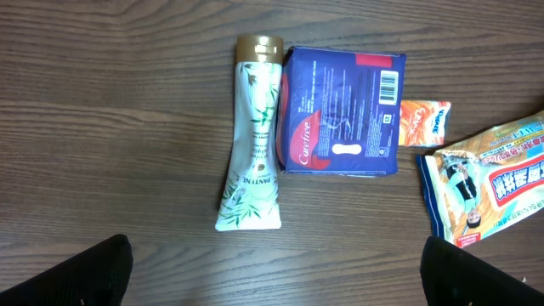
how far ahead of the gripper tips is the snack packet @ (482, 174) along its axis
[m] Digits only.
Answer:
0.210
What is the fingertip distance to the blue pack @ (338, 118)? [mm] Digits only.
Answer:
197
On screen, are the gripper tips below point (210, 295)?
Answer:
no
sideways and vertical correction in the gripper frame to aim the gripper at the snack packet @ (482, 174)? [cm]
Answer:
right by 24.9, down by 9.3
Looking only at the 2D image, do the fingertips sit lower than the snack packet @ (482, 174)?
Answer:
yes
